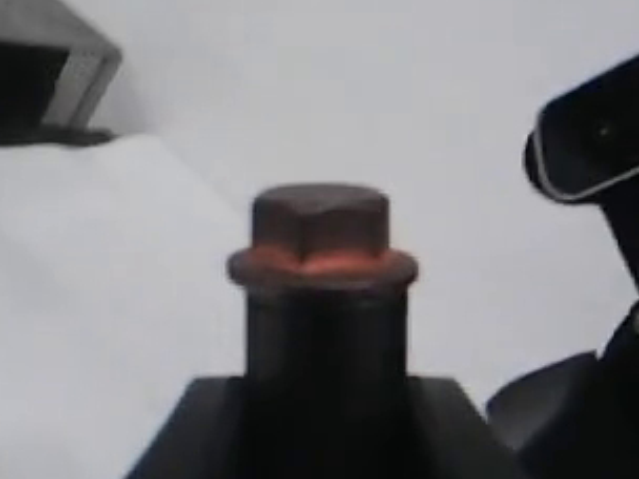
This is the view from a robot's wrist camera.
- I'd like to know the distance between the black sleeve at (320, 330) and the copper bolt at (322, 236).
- 0.009 m
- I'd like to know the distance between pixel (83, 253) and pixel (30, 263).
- 0.048 m
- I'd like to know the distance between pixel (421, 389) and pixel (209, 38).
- 0.745 m
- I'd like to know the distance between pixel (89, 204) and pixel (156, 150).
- 0.159 m
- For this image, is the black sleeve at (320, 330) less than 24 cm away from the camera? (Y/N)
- Y
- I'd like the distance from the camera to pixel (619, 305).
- 0.683 m
